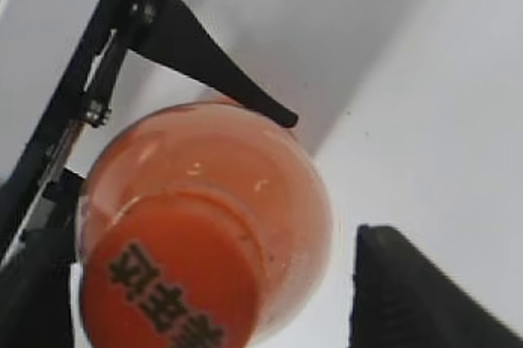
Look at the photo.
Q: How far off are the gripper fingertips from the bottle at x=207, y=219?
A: Roughly 1.3 centimeters
